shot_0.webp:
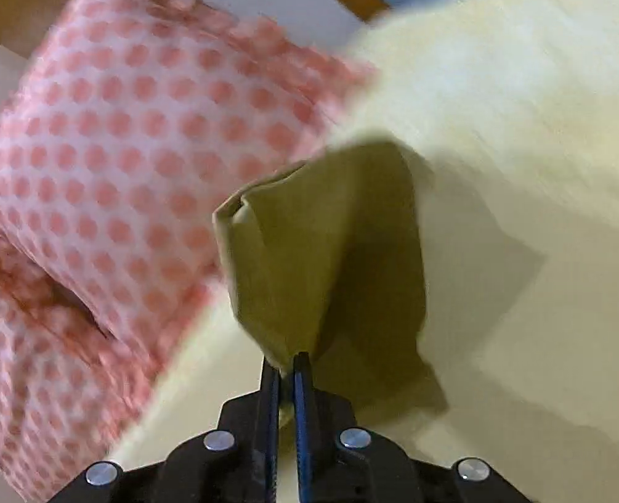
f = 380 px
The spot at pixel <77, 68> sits 309 mm from the camera.
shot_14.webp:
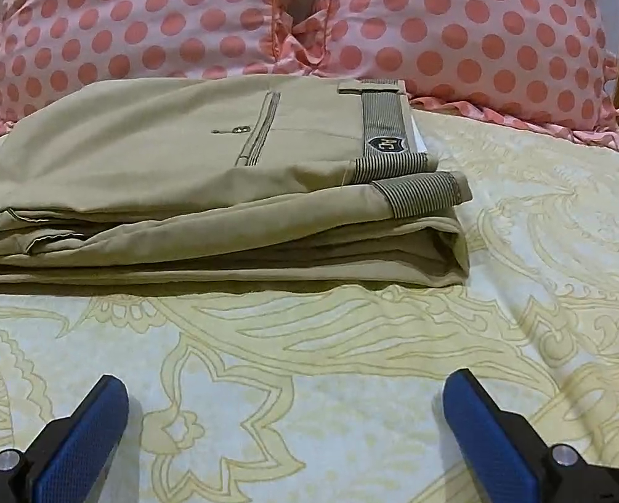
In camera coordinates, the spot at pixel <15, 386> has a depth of 103 mm.
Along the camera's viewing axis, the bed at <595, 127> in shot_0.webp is 122 mm out.
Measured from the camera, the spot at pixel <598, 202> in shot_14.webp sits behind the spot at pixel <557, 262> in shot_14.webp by 62 mm.
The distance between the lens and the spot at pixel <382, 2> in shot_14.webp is 348 mm.
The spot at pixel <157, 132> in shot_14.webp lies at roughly 240 mm from the camera.
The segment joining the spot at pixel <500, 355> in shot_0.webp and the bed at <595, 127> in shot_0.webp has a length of 105 mm.
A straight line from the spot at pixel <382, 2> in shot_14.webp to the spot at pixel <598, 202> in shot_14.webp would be 297 mm long.
